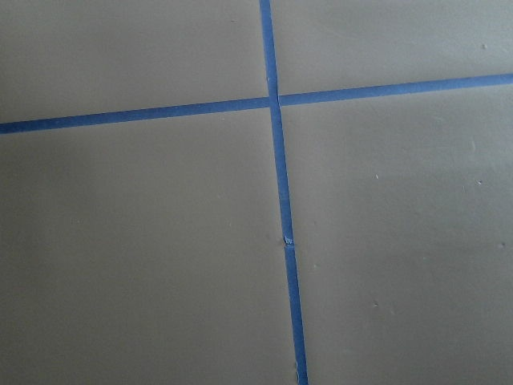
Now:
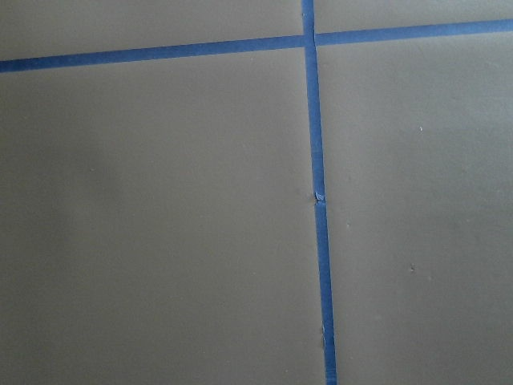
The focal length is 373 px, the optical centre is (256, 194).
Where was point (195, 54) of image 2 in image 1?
[172, 115]
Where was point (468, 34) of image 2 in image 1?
[414, 92]
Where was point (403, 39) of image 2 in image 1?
[357, 99]
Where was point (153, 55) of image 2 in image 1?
[134, 117]
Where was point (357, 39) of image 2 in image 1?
[317, 99]
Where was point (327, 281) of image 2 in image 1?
[298, 319]
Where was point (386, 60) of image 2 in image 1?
[343, 117]
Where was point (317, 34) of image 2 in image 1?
[280, 95]
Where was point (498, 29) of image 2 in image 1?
[441, 87]
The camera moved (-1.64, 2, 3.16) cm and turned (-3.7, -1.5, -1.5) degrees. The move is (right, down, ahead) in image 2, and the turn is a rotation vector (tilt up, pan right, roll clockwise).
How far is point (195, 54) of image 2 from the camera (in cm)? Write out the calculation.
In image 1: (172, 115)
Lens distortion: small
Corrected for the turn = (172, 115) rotated by (3.7, 1.5, 1.5) degrees = (183, 88)
Parallax in y = 88 - 54 = 34 px
Pixels from centre = 88 - 194 = -106 px
Depth = (focal length × move down - pixels from centre × move ahead) / parallax = (373 × 2 - (-106) × 3.16) / 34 = (746 - (-334.96)) / 34 = 1080.96 / 34 = 31.8 cm
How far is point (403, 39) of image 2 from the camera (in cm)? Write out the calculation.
In image 1: (357, 99)
Lens distortion: small
Corrected for the turn = (357, 99) rotated by (3.7, 1.5, 1.5) degrees = (372, 75)
Parallax in y = 75 - 39 = 36 px
Pixels from centre = 75 - 194 = -119 px
Depth = (focal length × move down - pixels from centre × move ahead) / parallax = (373 × 2 - (-119) × 3.16) / 36 = (746 - (-376.04)) / 36 = 1122.04 / 36 = 31.2 cm
